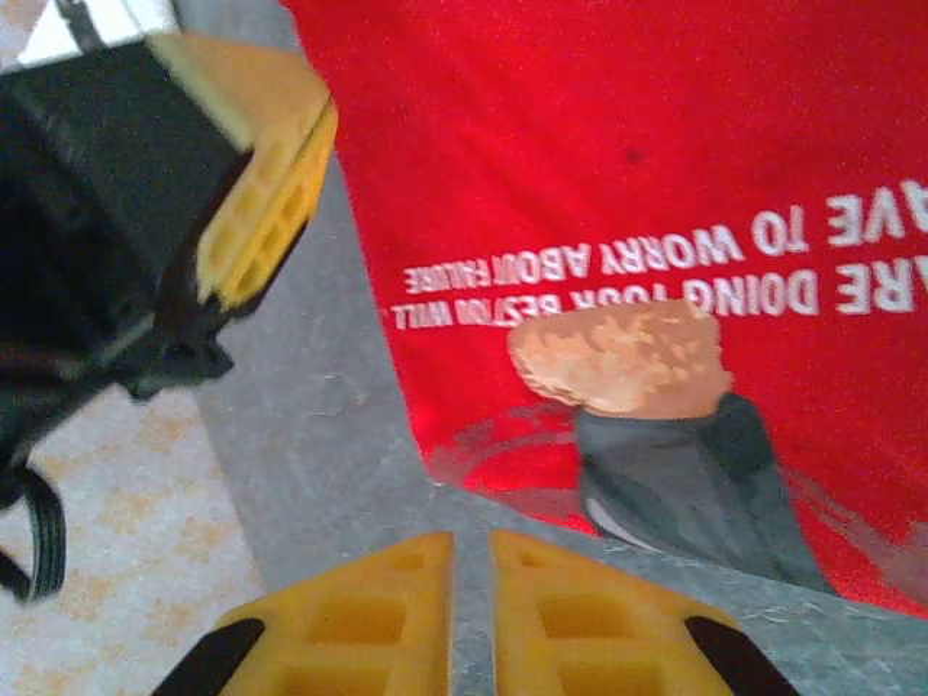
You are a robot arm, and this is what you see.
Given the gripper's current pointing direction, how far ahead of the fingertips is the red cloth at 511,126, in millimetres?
101
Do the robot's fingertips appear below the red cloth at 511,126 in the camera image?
yes
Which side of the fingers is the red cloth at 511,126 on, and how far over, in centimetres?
right 1.1
